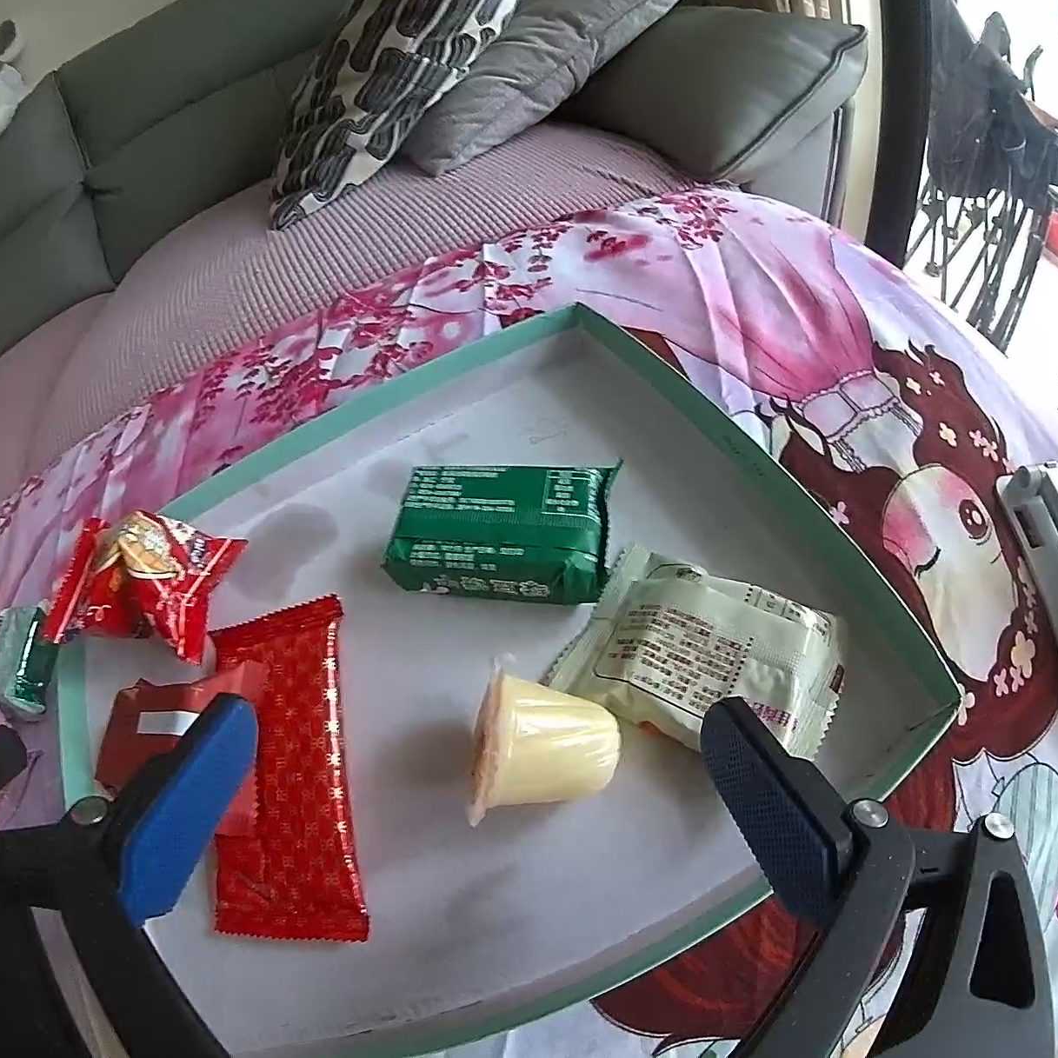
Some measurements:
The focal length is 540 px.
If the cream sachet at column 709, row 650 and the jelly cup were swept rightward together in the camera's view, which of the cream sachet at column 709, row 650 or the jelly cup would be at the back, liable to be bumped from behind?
The jelly cup.
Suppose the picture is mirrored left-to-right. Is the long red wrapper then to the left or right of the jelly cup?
Right.
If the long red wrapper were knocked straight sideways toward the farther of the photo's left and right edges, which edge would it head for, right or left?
Right.
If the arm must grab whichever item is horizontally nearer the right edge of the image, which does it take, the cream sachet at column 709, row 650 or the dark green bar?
The cream sachet.
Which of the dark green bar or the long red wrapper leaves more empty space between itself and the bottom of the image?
The dark green bar.
